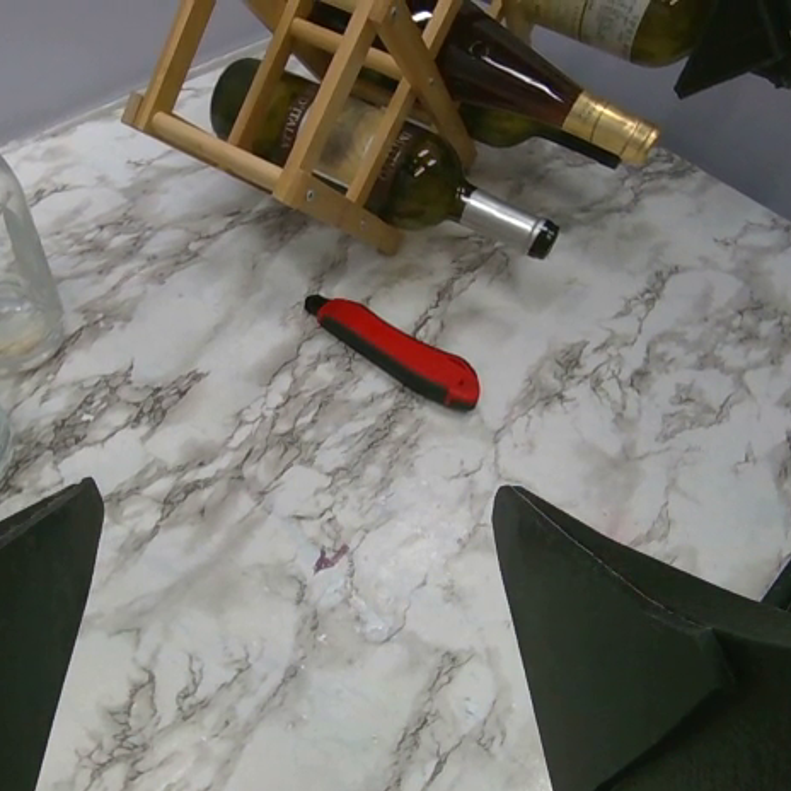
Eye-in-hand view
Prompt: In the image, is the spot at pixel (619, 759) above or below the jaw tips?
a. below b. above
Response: a. below

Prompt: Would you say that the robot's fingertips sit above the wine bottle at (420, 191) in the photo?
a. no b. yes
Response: a. no

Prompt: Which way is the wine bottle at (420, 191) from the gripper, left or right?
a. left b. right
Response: b. right

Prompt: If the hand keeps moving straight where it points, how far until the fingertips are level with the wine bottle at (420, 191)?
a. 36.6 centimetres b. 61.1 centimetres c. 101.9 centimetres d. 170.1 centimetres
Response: a. 36.6 centimetres

